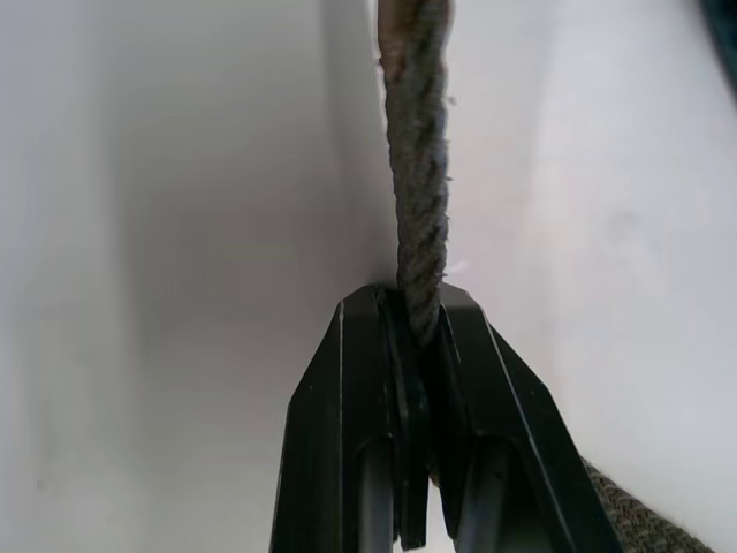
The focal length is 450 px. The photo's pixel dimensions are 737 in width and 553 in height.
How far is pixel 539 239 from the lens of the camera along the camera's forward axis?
11.0cm

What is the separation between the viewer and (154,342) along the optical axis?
98 mm

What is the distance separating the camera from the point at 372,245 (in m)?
0.094

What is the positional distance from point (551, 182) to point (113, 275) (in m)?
0.103

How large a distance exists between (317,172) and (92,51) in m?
0.055

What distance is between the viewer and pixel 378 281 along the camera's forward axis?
0.308ft

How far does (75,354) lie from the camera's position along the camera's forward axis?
0.321 feet

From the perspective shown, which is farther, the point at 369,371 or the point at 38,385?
the point at 38,385

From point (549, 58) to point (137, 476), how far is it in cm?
13.5

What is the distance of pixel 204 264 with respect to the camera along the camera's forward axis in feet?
0.319

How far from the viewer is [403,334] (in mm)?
70

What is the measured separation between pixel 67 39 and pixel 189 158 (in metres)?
0.036

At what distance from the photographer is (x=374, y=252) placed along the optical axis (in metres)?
0.094

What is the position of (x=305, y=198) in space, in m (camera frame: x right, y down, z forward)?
(-0.013, -0.016, 0.097)

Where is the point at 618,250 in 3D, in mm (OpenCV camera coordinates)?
(63, -5, 112)

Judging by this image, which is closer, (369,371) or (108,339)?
(369,371)

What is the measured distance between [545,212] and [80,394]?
116mm

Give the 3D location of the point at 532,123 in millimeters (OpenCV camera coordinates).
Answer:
(40, -36, 107)

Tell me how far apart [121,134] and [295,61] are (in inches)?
1.61

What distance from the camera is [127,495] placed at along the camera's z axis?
99 mm
